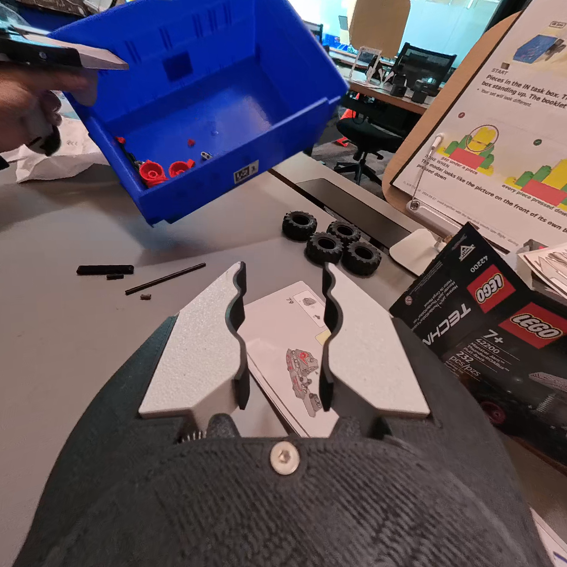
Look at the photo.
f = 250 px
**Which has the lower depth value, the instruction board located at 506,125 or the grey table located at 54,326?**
the grey table

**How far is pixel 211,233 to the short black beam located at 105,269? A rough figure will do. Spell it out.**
fourteen centimetres

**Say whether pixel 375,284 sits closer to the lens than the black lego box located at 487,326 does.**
no

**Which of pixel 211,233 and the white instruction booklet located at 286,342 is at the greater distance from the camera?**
pixel 211,233

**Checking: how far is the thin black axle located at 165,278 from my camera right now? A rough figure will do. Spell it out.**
twenty-nine centimetres

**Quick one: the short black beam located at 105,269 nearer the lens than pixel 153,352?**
no

